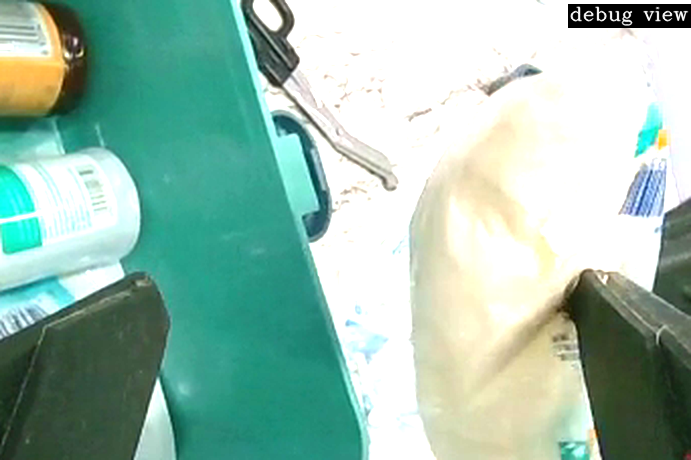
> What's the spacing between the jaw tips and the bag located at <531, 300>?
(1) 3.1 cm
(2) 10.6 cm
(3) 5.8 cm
1
